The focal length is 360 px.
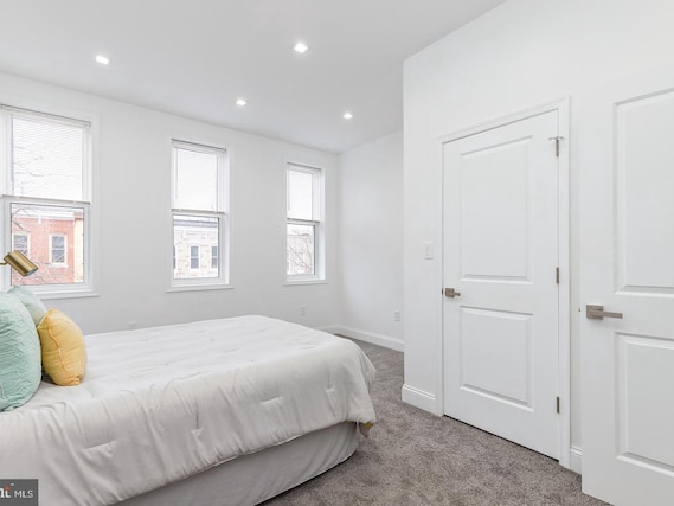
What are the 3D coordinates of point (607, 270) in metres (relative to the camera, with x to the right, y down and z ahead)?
(1.32, 0.09, 1.76)

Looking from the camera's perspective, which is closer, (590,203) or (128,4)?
(590,203)

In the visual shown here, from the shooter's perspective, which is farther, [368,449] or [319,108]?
[319,108]

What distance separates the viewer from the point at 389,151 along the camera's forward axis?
4.70 meters

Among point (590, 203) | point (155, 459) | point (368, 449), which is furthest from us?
point (368, 449)

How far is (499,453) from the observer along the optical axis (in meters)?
2.15

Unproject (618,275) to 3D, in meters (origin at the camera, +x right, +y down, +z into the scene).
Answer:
(1.36, 0.11, 1.73)

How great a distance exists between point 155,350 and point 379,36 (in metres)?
2.61

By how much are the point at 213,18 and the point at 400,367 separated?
3.49 m

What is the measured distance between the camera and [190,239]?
4280mm

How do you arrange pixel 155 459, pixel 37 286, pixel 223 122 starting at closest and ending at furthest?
pixel 155 459 → pixel 37 286 → pixel 223 122

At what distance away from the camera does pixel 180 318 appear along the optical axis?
13.3 feet

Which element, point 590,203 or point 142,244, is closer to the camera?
point 590,203

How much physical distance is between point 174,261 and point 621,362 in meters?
4.07

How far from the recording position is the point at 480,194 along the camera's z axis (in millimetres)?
2452

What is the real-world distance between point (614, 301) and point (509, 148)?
3.57 feet

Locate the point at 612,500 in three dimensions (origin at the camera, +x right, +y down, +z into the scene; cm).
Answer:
(130, 117, 170)

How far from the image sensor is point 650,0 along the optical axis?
175 cm

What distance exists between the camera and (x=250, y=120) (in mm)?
4206

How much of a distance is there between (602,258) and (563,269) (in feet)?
0.93

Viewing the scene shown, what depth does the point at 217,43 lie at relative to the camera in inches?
107

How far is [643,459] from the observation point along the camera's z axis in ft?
5.40

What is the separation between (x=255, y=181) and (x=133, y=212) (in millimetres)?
1496
